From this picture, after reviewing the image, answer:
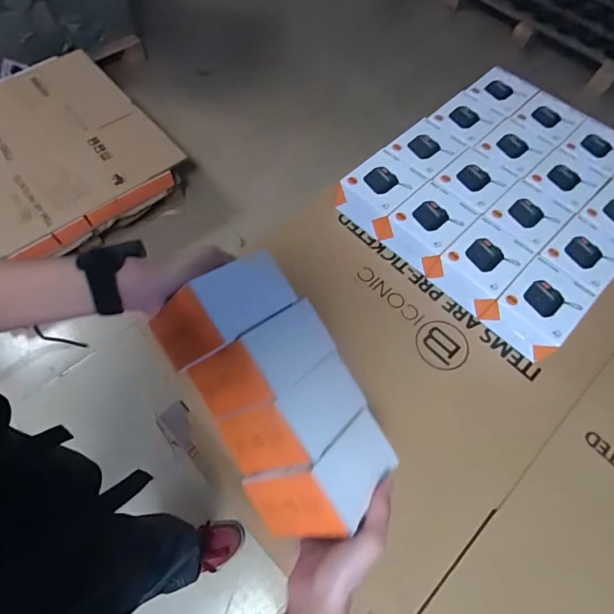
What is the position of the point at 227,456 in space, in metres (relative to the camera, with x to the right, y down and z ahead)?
(-0.240, 0.452, 1.220)

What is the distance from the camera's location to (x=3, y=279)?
0.318 metres

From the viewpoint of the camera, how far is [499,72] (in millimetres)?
766

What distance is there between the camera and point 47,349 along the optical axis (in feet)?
4.328

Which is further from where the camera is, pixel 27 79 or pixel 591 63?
pixel 591 63

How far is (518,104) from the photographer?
0.742 metres

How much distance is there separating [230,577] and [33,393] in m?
0.821

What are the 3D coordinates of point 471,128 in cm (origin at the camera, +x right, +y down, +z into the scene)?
(28.2, -30.6, 71.0)

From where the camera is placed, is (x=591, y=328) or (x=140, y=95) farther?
(x=140, y=95)

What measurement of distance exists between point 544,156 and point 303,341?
1.867ft

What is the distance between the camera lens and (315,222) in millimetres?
726

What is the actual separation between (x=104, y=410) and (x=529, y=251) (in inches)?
48.32

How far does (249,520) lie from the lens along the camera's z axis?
3.788 feet

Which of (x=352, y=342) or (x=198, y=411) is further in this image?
(x=198, y=411)

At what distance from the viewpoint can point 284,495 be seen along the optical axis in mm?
369

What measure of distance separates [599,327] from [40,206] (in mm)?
1578

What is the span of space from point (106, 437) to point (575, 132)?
1.367 metres

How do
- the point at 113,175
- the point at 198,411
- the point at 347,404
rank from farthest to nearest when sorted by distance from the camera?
the point at 113,175
the point at 198,411
the point at 347,404

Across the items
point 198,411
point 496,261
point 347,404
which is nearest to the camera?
point 347,404

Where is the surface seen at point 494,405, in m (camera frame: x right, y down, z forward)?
(0.263, 0.138, 0.577)

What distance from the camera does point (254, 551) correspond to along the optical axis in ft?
3.695

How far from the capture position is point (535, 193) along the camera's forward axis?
65.1 cm

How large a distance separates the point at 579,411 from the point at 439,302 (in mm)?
230
